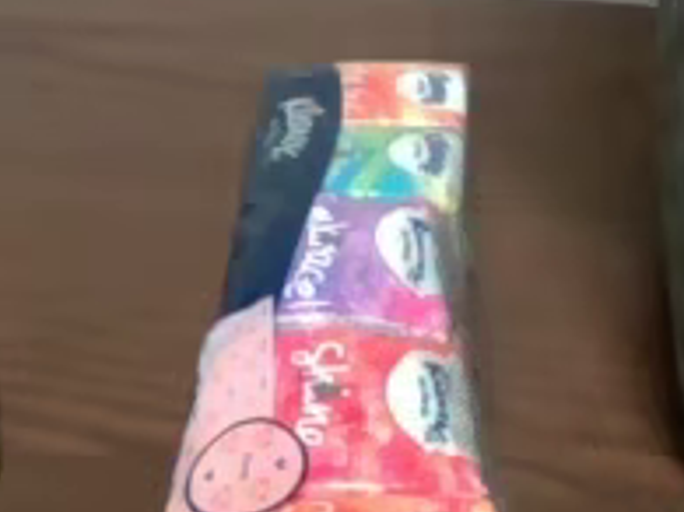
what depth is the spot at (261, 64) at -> 54.6cm
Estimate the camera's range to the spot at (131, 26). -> 58.2cm
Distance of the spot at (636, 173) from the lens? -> 46.5cm
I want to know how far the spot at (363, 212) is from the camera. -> 32.9cm
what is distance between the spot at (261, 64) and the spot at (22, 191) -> 13.8cm
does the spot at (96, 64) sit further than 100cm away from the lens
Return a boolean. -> false
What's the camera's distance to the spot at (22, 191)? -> 45.8cm
